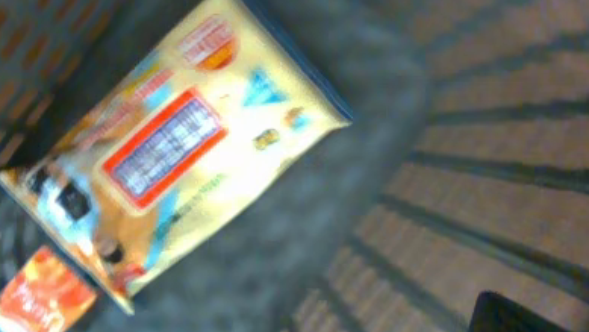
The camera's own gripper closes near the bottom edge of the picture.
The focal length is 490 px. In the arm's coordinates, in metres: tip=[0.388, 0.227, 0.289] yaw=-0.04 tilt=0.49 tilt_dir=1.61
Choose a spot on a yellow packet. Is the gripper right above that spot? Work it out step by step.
Yellow packet: pixel (223, 105)
Going straight down, the gripper lands at: (244, 209)
Error right in the image ≈ -0.015 m
Error up in the image ≈ 0.071 m
Image right, in the arm's axes = (cos(yaw), sin(yaw)) = (cos(-0.04), sin(-0.04)) = (0.999, -0.040)
Image up, in the arm's axes = (-sin(yaw), cos(yaw)) = (0.040, 0.999)
Move = error right * image right + error up * image up = -0.015 * (0.999, -0.040) + 0.071 * (0.040, 0.999) = (-0.012, 0.072) m
Target = tip + move = (0.388, 0.227) + (-0.012, 0.072) = (0.376, 0.299) m
Length of the move = sqrt((-0.012)^2 + 0.072^2) = 0.073 m
Lined up (within 0.02 m)? 0.073 >= 0.02, so no
